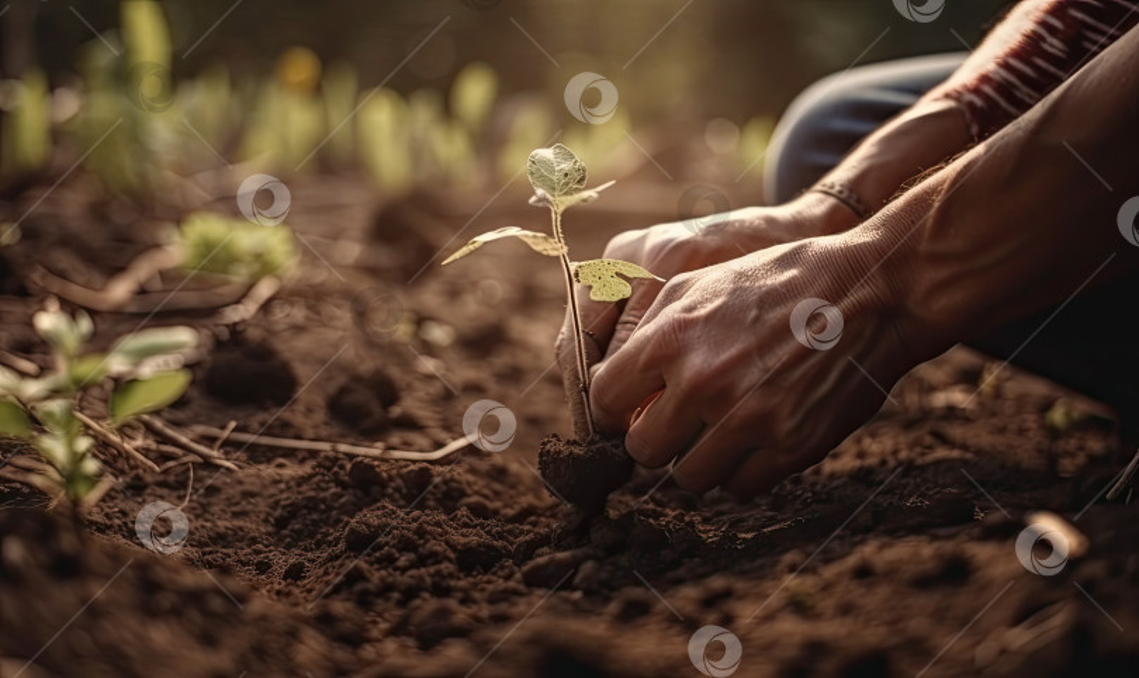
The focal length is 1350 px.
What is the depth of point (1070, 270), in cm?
51.6
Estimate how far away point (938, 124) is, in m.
0.64
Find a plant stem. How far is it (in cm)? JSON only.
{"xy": [575, 321], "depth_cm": 55.4}
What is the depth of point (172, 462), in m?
0.61
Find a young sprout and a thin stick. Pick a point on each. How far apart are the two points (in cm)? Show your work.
Young sprout: at (592, 273), depth ≈ 52.2 cm
Thin stick: at (336, 446), depth ≈ 63.7 cm
Gap in the image plane ≈ 14.1 cm
Depth gap = 63.7 − 52.2 = 11.5 cm
Total distance = √(gap in the image plane² + depth gap²) = √(14.1² + 11.5²) = 18.2 cm
